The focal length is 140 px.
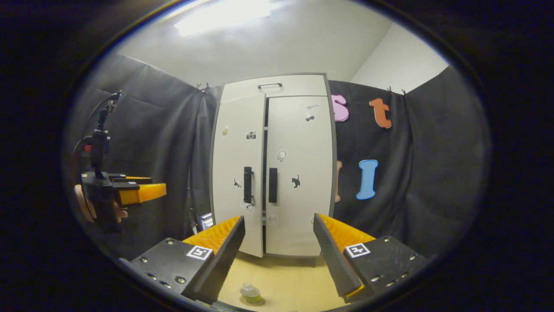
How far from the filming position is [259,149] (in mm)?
484

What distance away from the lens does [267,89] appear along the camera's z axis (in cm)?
56.6

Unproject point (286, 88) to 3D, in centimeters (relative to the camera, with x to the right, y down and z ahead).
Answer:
(3.8, -36.5, 55.2)

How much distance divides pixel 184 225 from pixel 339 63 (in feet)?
9.56

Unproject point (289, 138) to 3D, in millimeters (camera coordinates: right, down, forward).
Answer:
(45, -90, 517)

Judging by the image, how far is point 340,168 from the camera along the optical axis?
2.779ft

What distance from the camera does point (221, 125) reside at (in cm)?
55.1

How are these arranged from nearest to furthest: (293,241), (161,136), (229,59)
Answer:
(293,241) → (161,136) → (229,59)

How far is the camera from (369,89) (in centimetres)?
80.6

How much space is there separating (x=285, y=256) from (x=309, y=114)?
0.70m

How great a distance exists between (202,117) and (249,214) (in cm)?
92.4

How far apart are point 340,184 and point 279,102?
0.69 meters

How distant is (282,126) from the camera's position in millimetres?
526

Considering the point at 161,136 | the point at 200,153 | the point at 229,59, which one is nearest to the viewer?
the point at 161,136

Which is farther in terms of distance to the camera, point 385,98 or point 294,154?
point 385,98

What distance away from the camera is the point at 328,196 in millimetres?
484

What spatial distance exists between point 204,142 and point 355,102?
1192mm

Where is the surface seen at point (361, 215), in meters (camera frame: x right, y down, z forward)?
(0.609, 0.465, 0.808)

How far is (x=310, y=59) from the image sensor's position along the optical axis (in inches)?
59.30

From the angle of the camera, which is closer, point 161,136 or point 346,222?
point 161,136

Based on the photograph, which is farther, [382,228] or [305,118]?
[382,228]

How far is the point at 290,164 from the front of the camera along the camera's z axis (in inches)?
20.03

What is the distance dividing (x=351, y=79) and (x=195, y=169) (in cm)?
268.8
